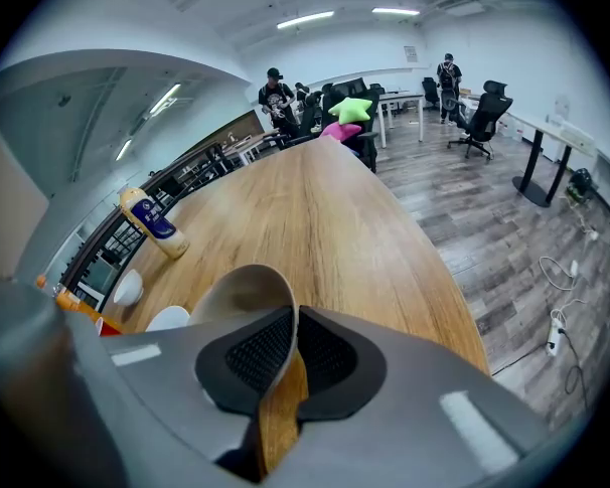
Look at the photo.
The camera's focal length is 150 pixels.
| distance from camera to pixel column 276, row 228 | 25.2 centimetres |
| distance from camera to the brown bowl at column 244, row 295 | 13.1 centimetres |
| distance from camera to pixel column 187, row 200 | 70.1 centimetres |
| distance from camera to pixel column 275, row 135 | 177.5 centimetres |
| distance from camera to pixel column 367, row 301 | 13.5 centimetres |
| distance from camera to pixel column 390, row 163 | 174.1 centimetres |
